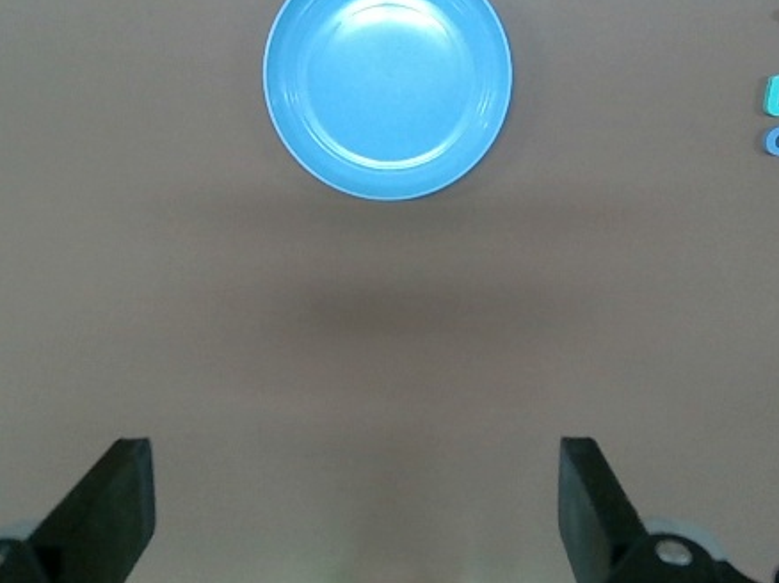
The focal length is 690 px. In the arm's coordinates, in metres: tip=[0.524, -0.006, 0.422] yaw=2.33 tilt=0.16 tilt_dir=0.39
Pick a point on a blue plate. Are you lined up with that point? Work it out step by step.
Blue plate: at (386, 68)
Spot straight below the gripper: (419, 145)
Error right in the image ≈ -0.026 m
Error up in the image ≈ 0.064 m
Image right, in the arm's axes = (cos(yaw), sin(yaw)) = (cos(2.33), sin(2.33)) = (-0.688, 0.725)
Image up, in the arm's axes = (-sin(yaw), cos(yaw)) = (-0.725, -0.688)
Move = error right × image right + error up × image up = -0.026 × (-0.688, 0.725) + 0.064 × (-0.725, -0.688) = (-0.029, -0.063) m
Goal = tip + move = (0.524, -0.006) + (-0.029, -0.063) = (0.495, -0.069) m
Distance to move = √((-0.029)² + (-0.063)²) = 0.069 m
Lined up (within 0.02 m)? 0.069 ≥ 0.02, so no
